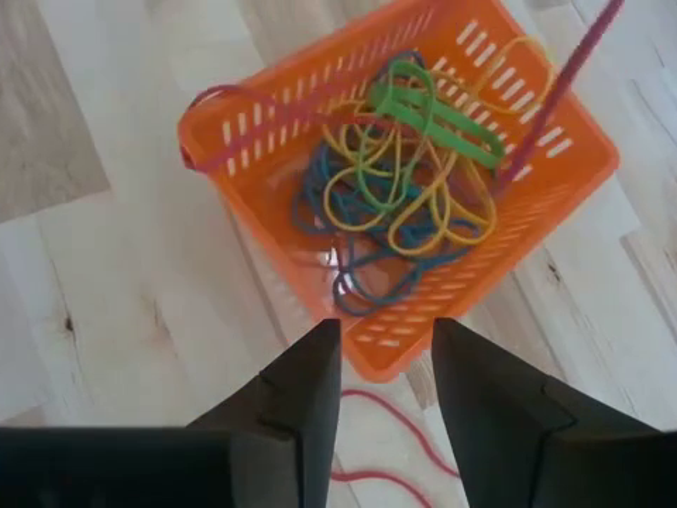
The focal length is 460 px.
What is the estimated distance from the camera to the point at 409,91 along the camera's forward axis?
0.713ft

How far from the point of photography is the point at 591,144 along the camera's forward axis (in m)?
0.20

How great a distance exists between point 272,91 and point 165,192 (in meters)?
0.07

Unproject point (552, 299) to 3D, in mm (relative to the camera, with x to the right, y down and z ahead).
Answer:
(114, 25, 242)

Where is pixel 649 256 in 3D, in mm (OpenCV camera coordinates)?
(184, 1, 265)

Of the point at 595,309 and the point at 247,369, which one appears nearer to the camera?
the point at 247,369

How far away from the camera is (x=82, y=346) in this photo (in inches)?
7.22

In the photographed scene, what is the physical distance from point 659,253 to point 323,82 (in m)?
0.22

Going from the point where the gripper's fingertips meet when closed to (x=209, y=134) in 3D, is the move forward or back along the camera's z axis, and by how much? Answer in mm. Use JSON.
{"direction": "forward", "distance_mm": 57}

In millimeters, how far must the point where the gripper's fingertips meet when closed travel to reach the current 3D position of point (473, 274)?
85

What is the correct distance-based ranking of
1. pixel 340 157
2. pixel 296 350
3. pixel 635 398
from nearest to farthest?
pixel 296 350
pixel 340 157
pixel 635 398

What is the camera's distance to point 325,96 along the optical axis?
202mm

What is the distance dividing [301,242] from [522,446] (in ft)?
0.52

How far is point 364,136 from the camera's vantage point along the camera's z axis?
21.1cm

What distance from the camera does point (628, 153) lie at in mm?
280

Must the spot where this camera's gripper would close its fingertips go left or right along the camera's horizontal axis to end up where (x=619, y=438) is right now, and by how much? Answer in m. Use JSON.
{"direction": "right", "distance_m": 0.016}

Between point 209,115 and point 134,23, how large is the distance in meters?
0.10

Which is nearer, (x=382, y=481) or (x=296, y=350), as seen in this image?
(x=296, y=350)

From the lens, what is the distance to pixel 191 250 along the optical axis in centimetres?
20.2

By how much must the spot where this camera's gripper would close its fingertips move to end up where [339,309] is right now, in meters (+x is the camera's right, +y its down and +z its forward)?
(-0.012, 0.006, 0.101)

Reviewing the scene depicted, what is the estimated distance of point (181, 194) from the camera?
0.679 ft

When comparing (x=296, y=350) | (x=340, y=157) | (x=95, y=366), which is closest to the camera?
(x=296, y=350)

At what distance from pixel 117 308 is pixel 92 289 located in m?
0.01

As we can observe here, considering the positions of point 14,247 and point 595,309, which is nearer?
point 14,247

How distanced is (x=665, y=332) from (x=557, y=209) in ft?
0.43

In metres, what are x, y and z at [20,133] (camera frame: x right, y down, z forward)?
(-0.136, -0.052, 0.196)

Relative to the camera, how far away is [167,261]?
199 mm
